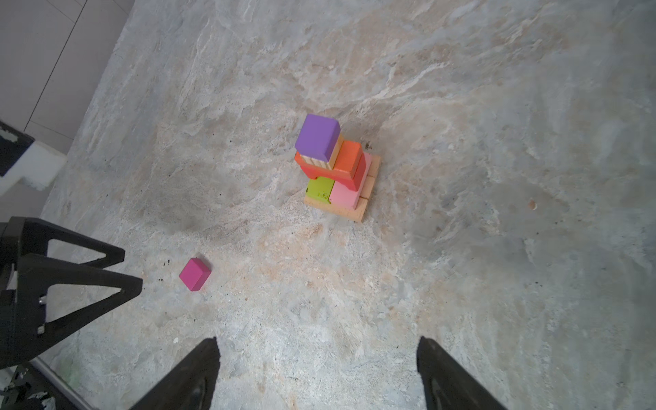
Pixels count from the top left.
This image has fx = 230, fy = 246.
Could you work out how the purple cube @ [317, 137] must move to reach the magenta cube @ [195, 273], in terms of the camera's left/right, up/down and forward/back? left: 6.3 inches, down: 5.1 inches, forward: 4.5 inches
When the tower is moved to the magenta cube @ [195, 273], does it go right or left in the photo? left
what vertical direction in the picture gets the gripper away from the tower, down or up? down
